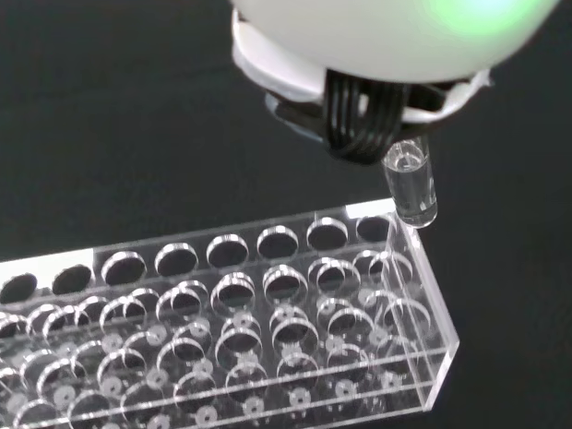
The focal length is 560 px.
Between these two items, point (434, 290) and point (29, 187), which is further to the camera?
point (29, 187)

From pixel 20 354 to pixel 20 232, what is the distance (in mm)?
91

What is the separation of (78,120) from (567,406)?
376mm

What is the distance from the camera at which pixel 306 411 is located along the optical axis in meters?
0.289

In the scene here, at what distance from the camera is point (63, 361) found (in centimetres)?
30.9

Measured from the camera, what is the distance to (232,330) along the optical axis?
0.310 metres

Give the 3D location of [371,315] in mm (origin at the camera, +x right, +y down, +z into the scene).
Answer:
(48, 57, 317)

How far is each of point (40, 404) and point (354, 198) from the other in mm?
222

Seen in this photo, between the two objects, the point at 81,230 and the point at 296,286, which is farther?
the point at 81,230

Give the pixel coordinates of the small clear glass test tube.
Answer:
[411,184]

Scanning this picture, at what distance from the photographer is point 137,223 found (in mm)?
371

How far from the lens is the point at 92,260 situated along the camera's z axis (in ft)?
0.889

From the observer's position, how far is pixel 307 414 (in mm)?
289

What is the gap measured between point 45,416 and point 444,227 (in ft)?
0.832

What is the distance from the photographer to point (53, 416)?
11.46 inches

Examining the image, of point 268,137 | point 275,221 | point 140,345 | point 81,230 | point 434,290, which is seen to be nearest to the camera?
point 434,290

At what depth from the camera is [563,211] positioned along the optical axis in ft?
1.203

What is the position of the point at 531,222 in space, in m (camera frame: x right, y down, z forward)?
(0.157, 0.005, 0.362)
